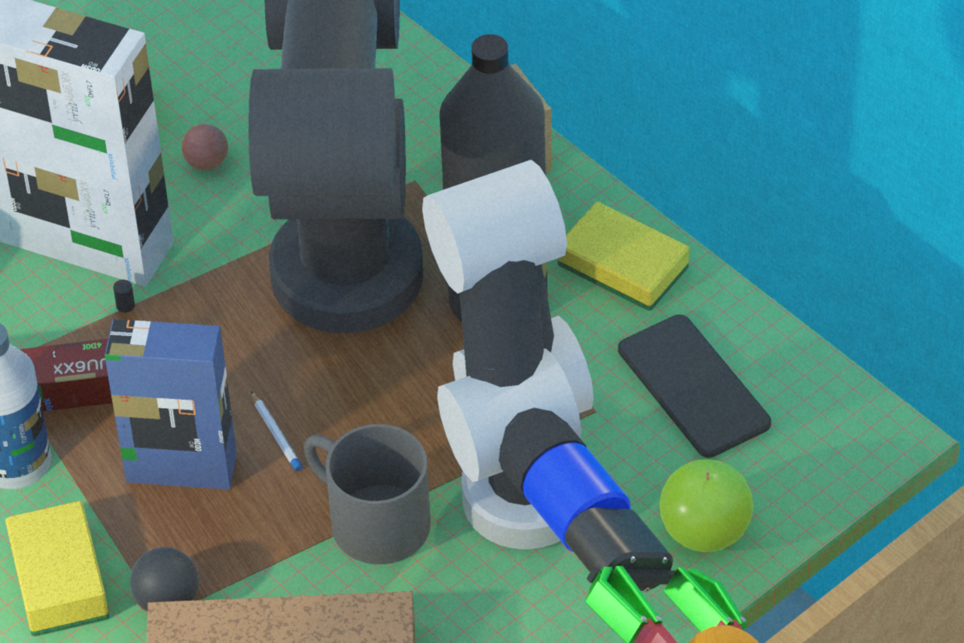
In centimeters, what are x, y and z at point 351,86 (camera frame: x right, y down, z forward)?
(-10.5, -18.8, 277.8)

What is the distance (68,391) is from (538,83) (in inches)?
31.84

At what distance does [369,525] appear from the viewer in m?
2.846

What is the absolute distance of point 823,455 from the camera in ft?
9.682

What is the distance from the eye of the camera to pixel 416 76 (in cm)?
325.5

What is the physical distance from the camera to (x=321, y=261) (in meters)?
3.024

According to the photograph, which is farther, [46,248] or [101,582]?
[46,248]

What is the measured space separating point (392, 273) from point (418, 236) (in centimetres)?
5.2

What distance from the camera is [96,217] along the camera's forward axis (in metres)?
3.046

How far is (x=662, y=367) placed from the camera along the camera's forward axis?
3.008 meters

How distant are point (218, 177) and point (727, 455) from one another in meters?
0.560

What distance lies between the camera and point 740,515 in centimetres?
284.8

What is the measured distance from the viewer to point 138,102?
2.955 meters

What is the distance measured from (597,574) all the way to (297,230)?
62.1cm

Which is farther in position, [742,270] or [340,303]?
[742,270]

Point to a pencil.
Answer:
[277, 433]

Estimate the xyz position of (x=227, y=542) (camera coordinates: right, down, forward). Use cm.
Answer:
(-21.3, 18.5, 290.6)

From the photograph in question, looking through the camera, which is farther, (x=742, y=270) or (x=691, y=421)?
(x=742, y=270)
